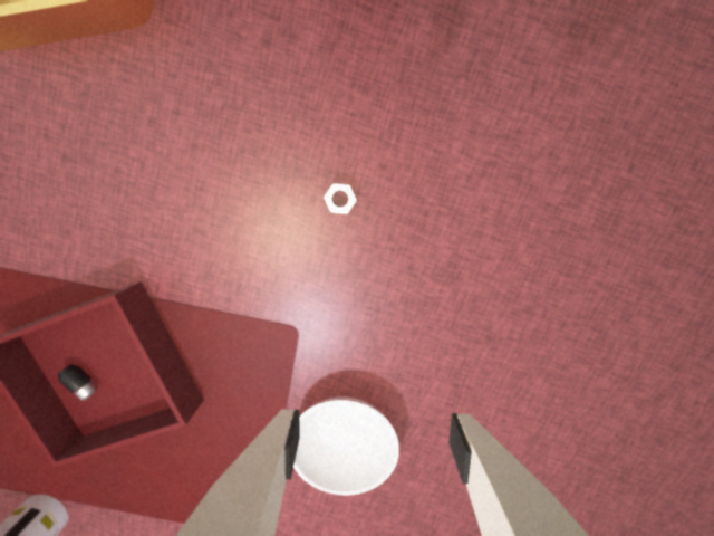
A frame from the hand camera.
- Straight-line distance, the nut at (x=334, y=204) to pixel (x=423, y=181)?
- Around 8.7 cm.
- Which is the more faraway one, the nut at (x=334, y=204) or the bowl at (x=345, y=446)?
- The bowl is more distant.
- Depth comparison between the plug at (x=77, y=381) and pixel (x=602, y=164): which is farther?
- The plug at (x=77, y=381) is more distant.
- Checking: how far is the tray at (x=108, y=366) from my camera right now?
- I'd estimate 42.1 cm.
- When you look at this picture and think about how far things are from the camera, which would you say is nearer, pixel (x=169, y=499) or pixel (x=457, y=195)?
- Pixel (x=457, y=195) is nearer the lens.
